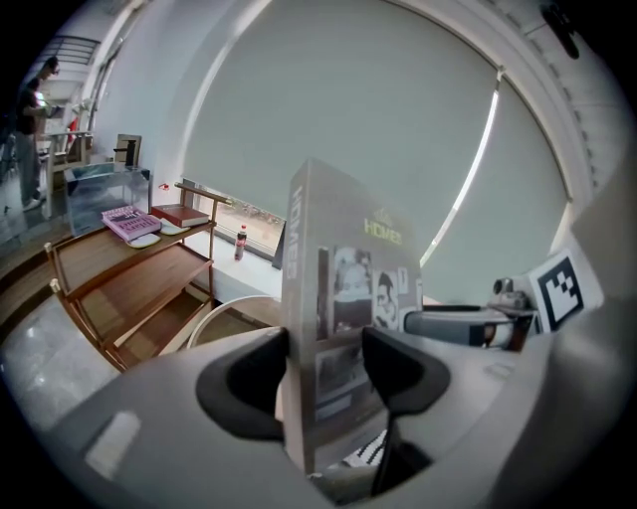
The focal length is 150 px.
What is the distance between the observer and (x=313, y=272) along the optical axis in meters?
0.086

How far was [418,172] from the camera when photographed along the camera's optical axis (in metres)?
0.648

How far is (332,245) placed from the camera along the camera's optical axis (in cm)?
9.5

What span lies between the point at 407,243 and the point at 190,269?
2.783 feet

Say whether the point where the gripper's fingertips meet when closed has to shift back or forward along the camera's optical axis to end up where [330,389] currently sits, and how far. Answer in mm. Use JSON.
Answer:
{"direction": "back", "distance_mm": 31}

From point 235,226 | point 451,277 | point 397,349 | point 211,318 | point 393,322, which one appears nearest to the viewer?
point 397,349

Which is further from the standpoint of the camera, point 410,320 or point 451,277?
point 451,277

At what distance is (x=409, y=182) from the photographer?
0.676 metres

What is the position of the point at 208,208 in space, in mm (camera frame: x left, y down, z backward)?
(942, -376, -1029)

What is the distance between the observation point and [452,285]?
88.4cm

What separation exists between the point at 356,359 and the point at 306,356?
4.1 centimetres

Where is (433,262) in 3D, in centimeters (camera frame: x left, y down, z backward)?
(-70.4, 5.8, -83.5)

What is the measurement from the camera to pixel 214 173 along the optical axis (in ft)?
2.412

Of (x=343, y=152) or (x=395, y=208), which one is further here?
(x=343, y=152)

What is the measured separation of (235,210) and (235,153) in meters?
0.443

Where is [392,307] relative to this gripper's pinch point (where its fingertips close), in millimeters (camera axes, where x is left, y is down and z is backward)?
(-50, -9, -5)

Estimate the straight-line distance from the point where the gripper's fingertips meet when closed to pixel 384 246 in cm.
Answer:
7.3

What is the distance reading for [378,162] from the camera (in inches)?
25.83

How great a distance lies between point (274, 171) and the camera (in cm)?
71.8

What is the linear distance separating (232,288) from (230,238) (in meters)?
0.414

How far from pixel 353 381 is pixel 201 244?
1.155m

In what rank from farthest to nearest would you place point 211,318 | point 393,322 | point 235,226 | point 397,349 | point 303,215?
point 235,226
point 211,318
point 393,322
point 303,215
point 397,349

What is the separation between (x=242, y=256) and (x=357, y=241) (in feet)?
3.246

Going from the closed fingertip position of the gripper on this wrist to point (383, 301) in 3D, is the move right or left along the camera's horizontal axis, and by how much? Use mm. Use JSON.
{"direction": "right", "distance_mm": 39}

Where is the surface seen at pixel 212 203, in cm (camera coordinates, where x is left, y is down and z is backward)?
(89.0, -40.8, -101.2)

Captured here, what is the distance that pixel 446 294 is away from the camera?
0.919 meters
